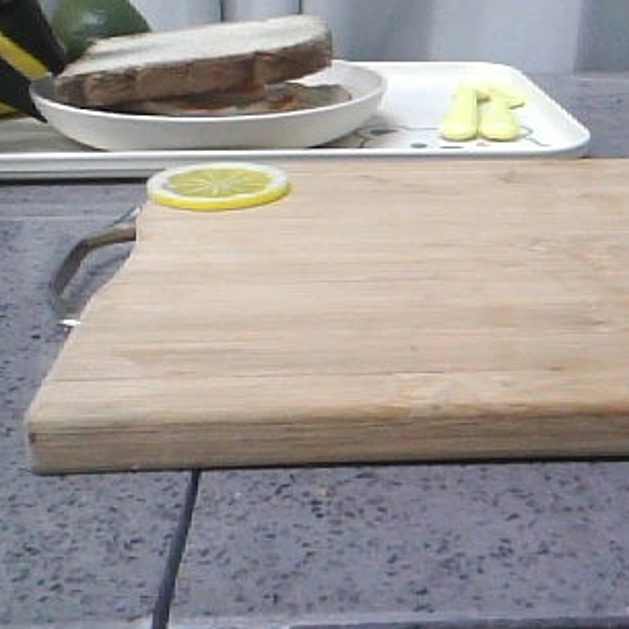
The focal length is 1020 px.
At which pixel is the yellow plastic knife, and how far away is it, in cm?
(495, 126), 56.1 cm
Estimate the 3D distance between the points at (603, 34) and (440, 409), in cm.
65.9
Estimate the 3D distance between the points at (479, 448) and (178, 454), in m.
0.076
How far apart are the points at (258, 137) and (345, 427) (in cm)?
27.4
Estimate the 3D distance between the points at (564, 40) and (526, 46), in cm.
3.0
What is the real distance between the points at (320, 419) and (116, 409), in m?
0.050
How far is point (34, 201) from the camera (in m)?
0.490
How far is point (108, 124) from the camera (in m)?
0.487
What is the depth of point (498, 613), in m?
0.210
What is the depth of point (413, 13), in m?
0.846
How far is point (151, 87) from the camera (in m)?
0.511
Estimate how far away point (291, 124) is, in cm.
50.1
